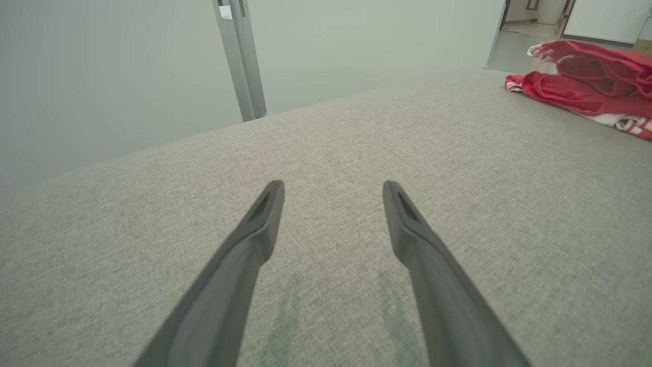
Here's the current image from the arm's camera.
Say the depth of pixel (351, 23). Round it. 65 cm.
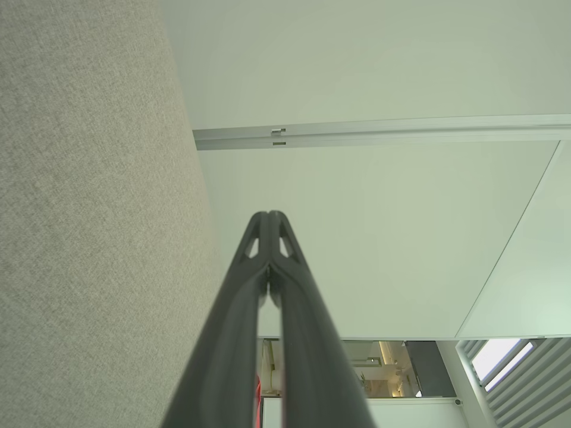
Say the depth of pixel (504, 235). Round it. 98 cm.
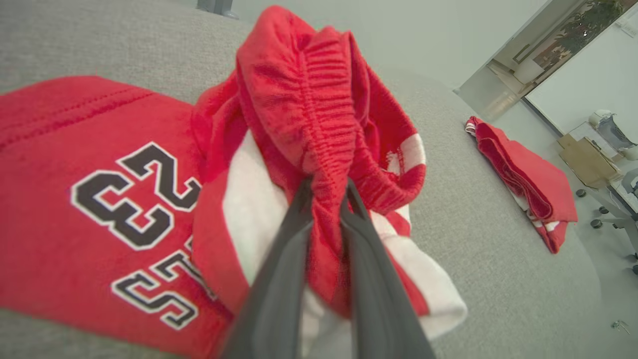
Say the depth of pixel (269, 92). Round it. 8 cm.
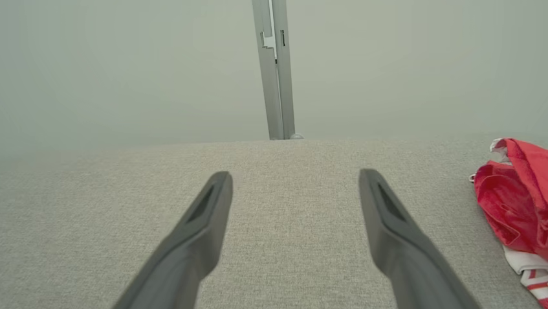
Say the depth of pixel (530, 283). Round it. 23 cm.
